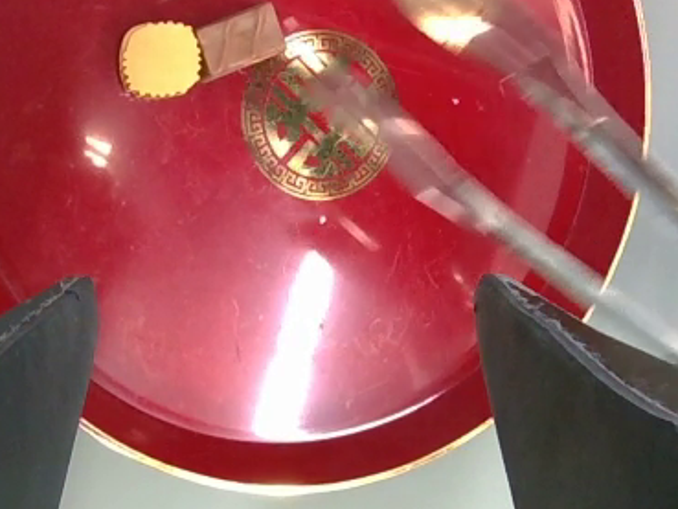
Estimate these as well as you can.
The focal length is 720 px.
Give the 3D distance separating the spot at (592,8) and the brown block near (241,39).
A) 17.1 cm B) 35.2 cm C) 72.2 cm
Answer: A
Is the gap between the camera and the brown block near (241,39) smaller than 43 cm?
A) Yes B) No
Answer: A
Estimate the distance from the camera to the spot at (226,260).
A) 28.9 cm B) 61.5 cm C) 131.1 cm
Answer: A
